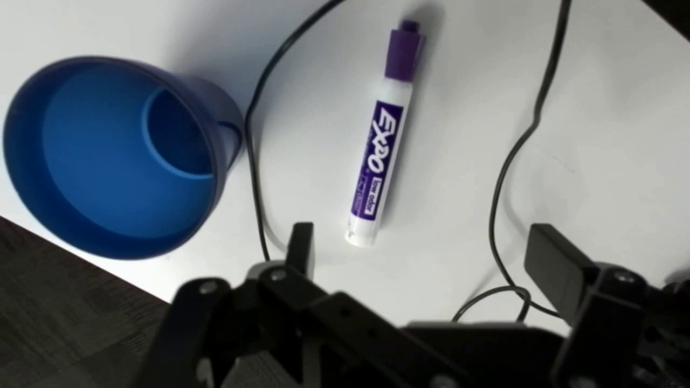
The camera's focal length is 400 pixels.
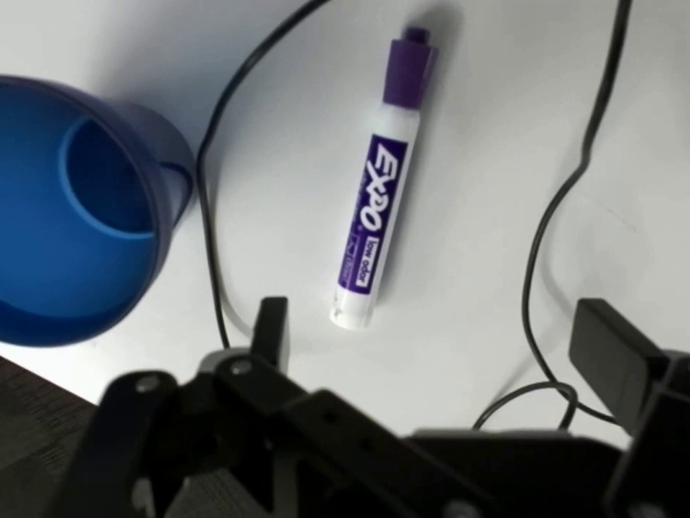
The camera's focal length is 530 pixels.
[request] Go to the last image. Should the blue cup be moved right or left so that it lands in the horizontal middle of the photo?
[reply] Right
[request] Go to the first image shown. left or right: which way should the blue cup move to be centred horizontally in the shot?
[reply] Right
